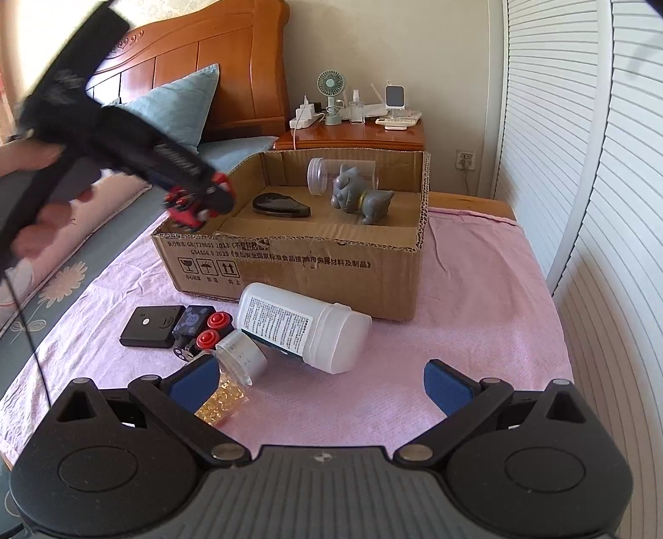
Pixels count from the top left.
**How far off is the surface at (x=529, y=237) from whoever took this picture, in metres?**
The camera is 0.816 metres from the surface at (x=529, y=237).

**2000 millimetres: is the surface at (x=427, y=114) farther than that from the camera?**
No.

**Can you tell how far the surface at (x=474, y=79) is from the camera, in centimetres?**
I'd estimate 100.3 centimetres.

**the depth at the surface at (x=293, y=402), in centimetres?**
Around 21.5 centimetres.

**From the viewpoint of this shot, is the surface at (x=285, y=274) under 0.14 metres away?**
No.

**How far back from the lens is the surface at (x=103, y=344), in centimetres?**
That's 27.1 centimetres.

